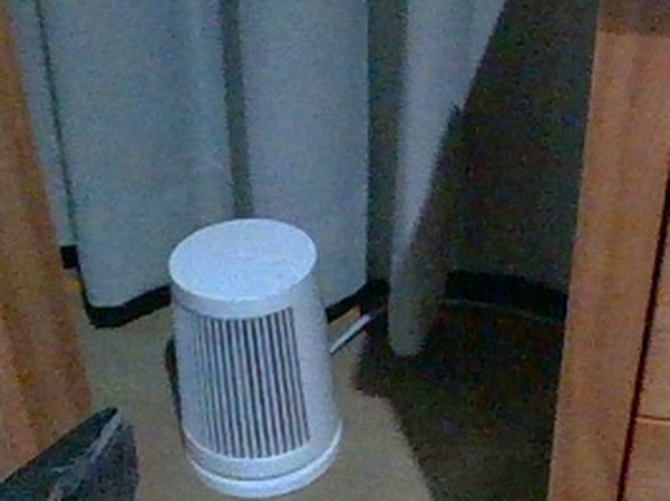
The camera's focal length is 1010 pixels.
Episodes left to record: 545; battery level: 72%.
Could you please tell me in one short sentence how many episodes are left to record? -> There are 545 episodes left to record.
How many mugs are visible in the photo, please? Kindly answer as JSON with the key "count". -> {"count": 0}
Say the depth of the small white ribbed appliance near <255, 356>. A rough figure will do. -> 78 cm.
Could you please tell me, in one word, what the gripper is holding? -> Nothing
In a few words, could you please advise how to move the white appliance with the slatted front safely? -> Unplug, let cool, grip the sides.
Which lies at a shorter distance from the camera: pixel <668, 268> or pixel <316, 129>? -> Pixel <668, 268>.
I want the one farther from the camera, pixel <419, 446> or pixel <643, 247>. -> Pixel <419, 446>.
